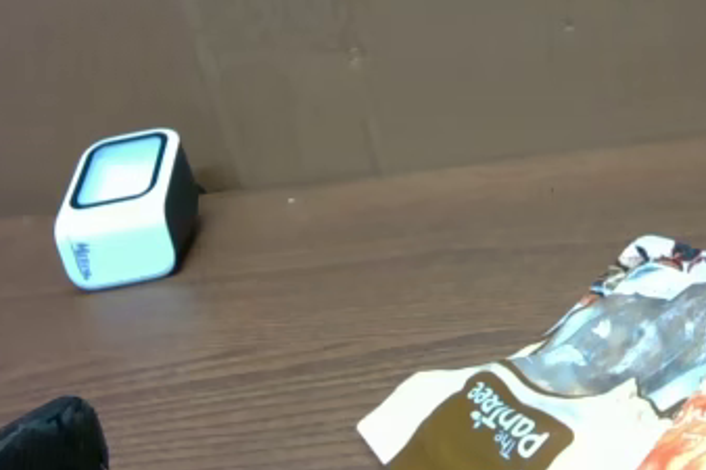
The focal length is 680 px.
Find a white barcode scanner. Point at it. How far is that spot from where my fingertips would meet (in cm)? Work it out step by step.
Where the fingertips would meet: at (450, 436), depth ≈ 9.5 cm
White barcode scanner: at (126, 222), depth ≈ 52.4 cm
Forward = object depth - fingertip depth = 52.4 - 9.5 = 42.9 cm
Right of the fingertips ≈ -25.2 cm
Down from the fingertips ≈ -0.8 cm
Total distance = √(forward² + right² + down²) = √(42.9² + (-25.2)² + (-0.8)²) = 49.8 cm
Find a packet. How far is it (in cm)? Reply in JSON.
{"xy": [556, 412], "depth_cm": 29.5}
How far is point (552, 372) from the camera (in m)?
0.340
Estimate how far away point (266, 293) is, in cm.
49.9
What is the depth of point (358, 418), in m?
0.365
